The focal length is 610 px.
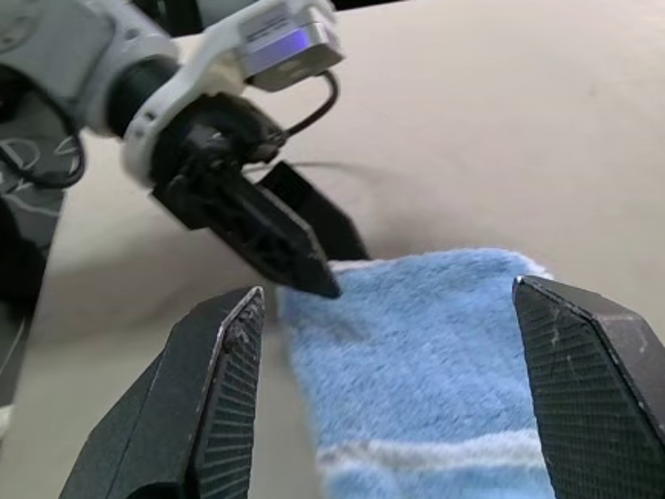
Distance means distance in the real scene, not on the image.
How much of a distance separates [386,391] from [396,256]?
0.315ft

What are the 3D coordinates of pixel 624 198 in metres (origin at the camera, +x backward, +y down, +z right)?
(-0.330, -0.028, 0.160)

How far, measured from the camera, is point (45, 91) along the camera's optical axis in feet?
0.944

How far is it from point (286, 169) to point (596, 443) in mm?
257

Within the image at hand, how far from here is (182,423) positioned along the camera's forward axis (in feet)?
0.213

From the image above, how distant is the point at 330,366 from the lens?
0.807 feet

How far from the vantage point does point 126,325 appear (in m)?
0.295

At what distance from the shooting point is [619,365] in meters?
0.069

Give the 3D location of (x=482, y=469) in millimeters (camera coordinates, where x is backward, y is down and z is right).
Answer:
(-198, 73, 50)

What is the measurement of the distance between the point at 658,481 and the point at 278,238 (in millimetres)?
206

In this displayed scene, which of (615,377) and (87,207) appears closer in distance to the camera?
(615,377)

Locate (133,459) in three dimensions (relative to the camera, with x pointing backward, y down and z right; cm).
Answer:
(-6.2, 2.2, -2.1)

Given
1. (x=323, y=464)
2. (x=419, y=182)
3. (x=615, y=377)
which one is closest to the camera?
(x=615, y=377)

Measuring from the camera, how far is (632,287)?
0.275m

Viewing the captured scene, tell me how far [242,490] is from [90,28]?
260mm

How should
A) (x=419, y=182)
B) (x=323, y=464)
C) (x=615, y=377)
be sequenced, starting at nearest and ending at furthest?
(x=615, y=377)
(x=323, y=464)
(x=419, y=182)

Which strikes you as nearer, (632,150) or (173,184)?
(173,184)

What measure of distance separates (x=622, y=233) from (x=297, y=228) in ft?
0.552

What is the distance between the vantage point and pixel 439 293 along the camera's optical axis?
0.269m

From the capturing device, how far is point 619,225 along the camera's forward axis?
31.1 centimetres

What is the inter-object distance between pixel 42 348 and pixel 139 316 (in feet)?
0.160

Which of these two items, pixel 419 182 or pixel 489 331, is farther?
pixel 419 182

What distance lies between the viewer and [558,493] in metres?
0.086
